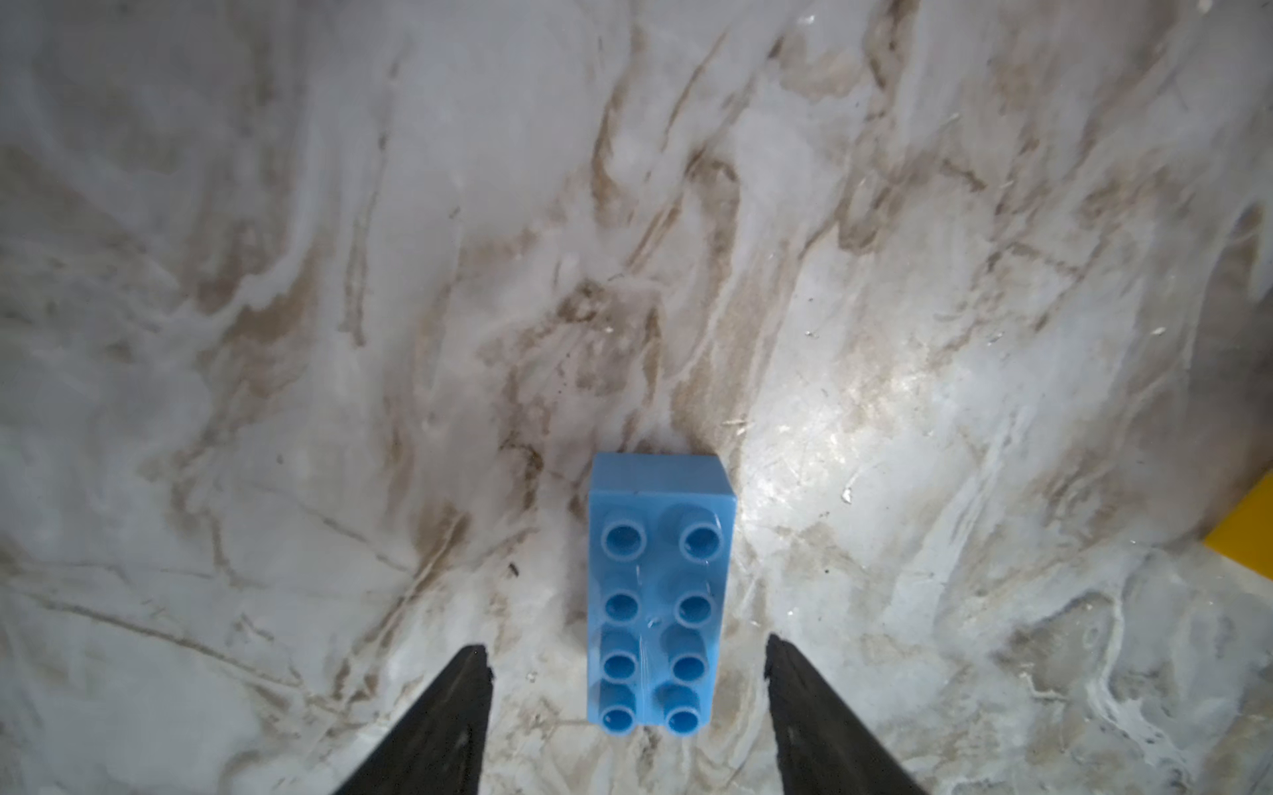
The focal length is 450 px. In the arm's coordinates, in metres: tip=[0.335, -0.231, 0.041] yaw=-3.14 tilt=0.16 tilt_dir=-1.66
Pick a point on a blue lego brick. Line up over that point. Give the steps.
Blue lego brick: pixel (660, 501)
Spot straight below the gripper: (629, 638)
Offset right in the picture: about 0.006 m
Offset up in the picture: about 0.032 m
Picture right, in the arm's axes = (cos(yaw), sin(yaw)) = (cos(-3.14), sin(-3.14)) = (-1.000, -0.002)
Picture up, in the arm's axes = (-sin(yaw), cos(yaw)) = (0.002, -1.000)
Move = offset right * picture right + offset up * picture up = 0.006 * (-1.000, -0.002) + 0.032 * (0.002, -1.000) = (-0.006, -0.032) m
New position = tip + move = (0.335, -0.231) + (-0.006, -0.032) = (0.329, -0.263) m
Length of the move = sqrt((-0.006)^2 + (-0.032)^2) = 0.033 m
Already lined up (within 0.02 m)? 0.033 >= 0.02, so no
